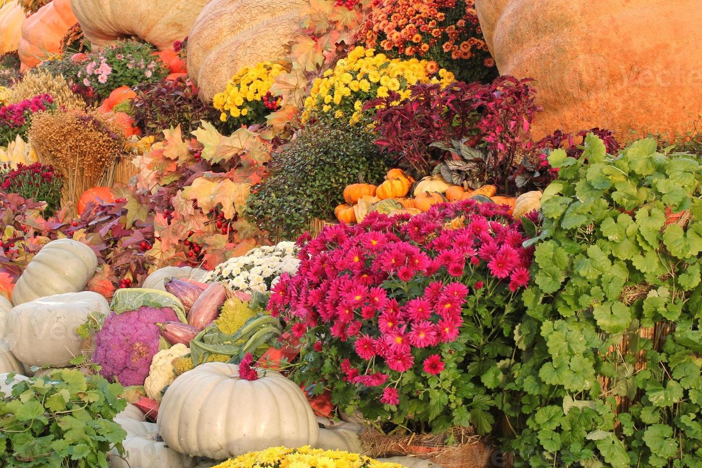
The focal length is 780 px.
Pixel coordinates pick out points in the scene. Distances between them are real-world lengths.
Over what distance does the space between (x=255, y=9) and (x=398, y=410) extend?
510 cm

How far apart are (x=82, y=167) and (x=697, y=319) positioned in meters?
5.67

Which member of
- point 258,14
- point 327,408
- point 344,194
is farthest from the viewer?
point 258,14

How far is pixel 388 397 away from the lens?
2.28 metres

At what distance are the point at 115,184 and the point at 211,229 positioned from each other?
167 centimetres

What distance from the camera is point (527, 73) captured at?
4.10 m

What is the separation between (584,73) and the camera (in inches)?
153

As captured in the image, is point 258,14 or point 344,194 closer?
point 344,194

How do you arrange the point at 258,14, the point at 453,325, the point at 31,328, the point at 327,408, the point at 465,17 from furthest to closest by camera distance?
1. the point at 258,14
2. the point at 465,17
3. the point at 31,328
4. the point at 327,408
5. the point at 453,325

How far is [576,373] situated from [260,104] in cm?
453

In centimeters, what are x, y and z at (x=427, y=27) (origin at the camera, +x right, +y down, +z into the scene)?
(51, -138, 522)

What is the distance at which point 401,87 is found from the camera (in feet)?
16.2

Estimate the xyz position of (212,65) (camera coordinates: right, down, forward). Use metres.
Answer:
(-1.22, -1.49, 6.87)

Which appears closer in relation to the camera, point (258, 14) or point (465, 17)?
point (465, 17)

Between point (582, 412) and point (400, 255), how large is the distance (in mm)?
693

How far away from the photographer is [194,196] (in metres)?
5.05

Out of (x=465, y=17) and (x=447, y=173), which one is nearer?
(x=447, y=173)

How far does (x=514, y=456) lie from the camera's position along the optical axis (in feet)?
8.33

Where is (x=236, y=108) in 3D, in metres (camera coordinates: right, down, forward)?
(-0.92, -1.01, 6.23)

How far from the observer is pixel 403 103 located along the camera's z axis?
4.06 meters

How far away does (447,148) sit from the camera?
12.7 ft

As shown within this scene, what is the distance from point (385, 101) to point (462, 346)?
207 cm

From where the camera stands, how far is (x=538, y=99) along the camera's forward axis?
4.10m
